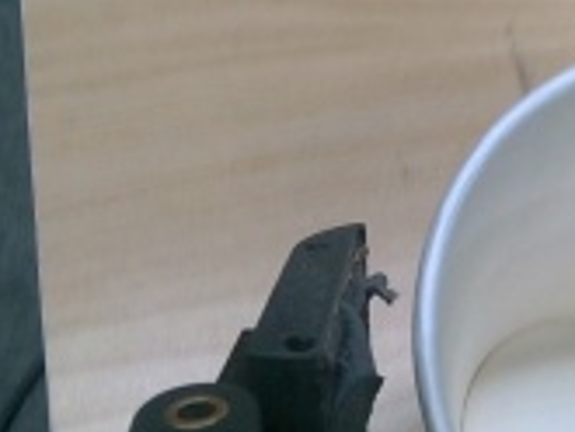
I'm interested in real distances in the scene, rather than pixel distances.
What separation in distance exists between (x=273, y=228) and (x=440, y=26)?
8.7 centimetres

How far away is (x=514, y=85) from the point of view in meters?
0.232

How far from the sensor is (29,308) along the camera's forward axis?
88.6cm

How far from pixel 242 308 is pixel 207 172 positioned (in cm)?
4.4

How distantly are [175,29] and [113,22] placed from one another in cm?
2.0

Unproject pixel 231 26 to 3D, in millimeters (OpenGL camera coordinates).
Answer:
(-17, 61, -251)

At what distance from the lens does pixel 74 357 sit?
0.700 feet

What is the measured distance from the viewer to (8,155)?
3.139ft

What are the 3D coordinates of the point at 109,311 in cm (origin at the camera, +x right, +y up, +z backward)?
(-4.7, -2.6, -21.7)

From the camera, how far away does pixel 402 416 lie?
0.196m

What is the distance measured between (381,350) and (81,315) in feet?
0.270

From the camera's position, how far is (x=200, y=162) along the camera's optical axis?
23.2cm

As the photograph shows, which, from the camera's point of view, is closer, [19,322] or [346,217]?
[346,217]

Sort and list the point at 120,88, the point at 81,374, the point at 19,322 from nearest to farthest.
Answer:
1. the point at 81,374
2. the point at 120,88
3. the point at 19,322

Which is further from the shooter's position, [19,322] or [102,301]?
[19,322]

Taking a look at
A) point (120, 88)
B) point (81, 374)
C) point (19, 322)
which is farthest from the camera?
point (19, 322)

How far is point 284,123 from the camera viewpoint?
23.4 cm

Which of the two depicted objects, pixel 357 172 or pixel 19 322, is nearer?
pixel 357 172

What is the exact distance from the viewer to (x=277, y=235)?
0.722 ft

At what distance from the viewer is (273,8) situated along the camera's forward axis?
0.252 metres

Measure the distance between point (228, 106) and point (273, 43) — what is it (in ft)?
0.086

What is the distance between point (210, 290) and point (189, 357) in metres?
0.019

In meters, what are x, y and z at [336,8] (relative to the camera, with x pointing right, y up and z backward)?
(0.017, 0.067, -0.250)
